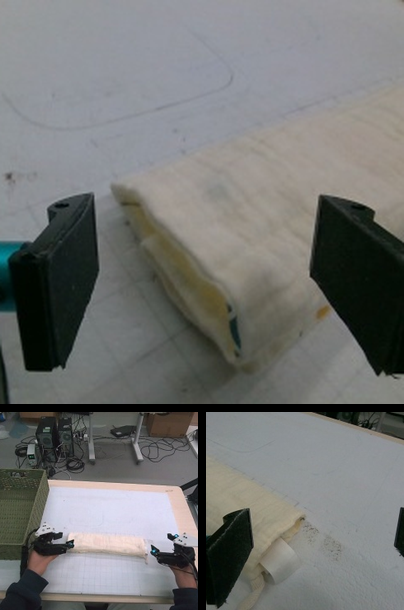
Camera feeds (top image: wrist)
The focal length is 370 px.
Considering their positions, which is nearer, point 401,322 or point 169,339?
point 401,322

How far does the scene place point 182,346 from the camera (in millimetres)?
125

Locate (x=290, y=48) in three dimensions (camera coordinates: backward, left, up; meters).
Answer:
(-0.296, -0.069, 0.122)

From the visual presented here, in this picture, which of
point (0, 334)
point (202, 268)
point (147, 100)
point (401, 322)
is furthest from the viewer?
point (147, 100)

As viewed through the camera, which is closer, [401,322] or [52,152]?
[401,322]

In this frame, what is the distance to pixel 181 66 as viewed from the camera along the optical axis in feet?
0.770

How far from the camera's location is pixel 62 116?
6.94 inches

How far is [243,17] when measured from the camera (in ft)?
1.008

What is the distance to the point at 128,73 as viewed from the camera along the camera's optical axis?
8.42 inches

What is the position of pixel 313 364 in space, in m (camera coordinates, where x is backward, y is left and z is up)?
(-0.136, -0.040, -0.059)

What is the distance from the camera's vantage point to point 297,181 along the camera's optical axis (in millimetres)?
155

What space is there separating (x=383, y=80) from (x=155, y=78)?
19.5cm

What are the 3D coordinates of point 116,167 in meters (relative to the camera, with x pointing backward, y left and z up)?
(-0.166, 0.040, 0.016)

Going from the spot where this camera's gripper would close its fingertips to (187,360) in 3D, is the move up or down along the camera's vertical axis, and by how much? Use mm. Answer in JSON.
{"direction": "down", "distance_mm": 46}

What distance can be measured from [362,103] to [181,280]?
0.536ft

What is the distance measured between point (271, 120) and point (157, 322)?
0.145 metres

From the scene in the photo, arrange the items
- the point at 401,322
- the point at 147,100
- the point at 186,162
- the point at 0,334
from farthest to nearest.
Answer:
the point at 147,100 → the point at 186,162 → the point at 0,334 → the point at 401,322

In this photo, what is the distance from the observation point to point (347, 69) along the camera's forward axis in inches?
11.75

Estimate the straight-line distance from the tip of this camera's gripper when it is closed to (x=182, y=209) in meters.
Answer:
0.020

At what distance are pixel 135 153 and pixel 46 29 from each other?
115 millimetres

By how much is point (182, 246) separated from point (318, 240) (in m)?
0.043

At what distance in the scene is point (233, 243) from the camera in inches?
4.97

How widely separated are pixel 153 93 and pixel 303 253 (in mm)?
130

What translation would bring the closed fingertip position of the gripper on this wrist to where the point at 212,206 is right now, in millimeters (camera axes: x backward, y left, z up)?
(-23, -4, 6)

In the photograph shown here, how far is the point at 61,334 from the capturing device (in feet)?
0.224

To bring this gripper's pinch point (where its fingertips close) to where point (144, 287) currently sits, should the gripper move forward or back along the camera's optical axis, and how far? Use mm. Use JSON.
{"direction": "forward", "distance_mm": 20}

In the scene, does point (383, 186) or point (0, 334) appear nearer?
point (0, 334)
